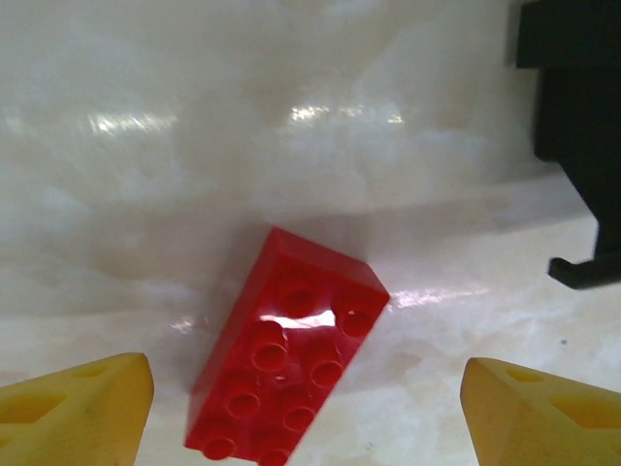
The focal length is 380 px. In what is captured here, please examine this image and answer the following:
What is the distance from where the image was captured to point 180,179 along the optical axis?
0.314ft

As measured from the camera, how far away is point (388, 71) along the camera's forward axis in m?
0.094

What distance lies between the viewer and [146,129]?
0.090 meters

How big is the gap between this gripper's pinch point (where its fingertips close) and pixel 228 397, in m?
0.021

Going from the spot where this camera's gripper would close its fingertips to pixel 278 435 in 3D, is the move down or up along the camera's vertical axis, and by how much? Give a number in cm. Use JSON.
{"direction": "down", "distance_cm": 2.2}

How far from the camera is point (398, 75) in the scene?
9.5cm

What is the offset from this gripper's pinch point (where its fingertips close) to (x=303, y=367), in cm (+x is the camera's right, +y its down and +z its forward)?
(-0.1, 0.0, 0.6)

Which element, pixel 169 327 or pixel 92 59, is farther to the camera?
pixel 169 327

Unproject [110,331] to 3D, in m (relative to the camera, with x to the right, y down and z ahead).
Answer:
(-0.056, 0.027, 0.109)

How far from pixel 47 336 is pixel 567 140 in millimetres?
147

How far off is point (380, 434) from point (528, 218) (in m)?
0.093

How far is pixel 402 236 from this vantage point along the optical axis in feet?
0.368

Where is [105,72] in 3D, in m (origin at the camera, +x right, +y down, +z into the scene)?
(-0.044, -0.037, 0.084)

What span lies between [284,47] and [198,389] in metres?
0.097

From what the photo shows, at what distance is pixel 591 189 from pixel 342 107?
0.061 m

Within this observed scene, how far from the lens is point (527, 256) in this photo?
0.123 m

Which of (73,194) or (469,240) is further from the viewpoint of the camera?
(469,240)

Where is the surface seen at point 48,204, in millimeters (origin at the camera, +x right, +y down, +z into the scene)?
(-63, -8, 93)

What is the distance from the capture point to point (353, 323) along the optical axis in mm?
98

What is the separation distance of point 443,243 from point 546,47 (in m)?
0.056

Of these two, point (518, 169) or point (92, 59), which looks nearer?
point (92, 59)

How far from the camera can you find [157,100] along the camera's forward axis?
88 mm

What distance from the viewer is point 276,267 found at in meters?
0.089

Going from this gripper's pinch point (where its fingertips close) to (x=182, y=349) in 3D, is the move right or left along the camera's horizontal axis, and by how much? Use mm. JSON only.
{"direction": "left", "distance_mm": 37}
